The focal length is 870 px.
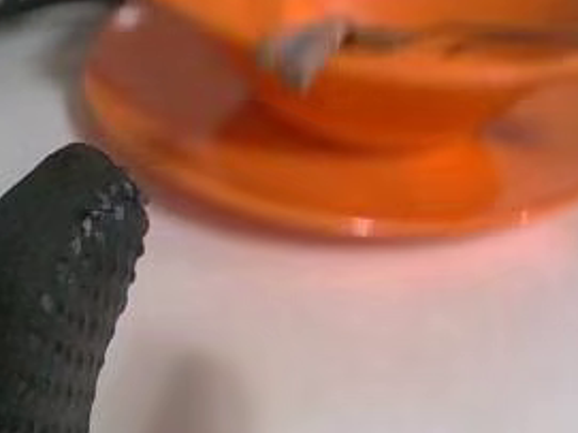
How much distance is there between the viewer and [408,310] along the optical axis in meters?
0.250

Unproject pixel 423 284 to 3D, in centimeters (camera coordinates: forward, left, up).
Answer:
(26.0, -4.1, -2.0)

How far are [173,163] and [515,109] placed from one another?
0.522 feet

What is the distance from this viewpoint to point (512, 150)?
12.92 inches

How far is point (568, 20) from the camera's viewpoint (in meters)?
0.341

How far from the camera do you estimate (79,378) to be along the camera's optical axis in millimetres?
83

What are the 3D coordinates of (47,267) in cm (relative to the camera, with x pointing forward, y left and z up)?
(7.6, 2.1, -0.4)

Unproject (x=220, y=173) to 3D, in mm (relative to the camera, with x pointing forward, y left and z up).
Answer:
(281, 22, 14)

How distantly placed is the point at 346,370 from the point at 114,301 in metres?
0.141

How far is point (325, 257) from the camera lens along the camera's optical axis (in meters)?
0.266

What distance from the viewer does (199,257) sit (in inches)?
10.22

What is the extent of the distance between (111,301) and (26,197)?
0.046 feet

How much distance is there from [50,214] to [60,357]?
14 millimetres

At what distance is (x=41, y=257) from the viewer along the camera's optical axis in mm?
77

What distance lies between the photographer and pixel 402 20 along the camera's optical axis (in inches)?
15.03

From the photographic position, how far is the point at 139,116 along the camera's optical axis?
304 millimetres
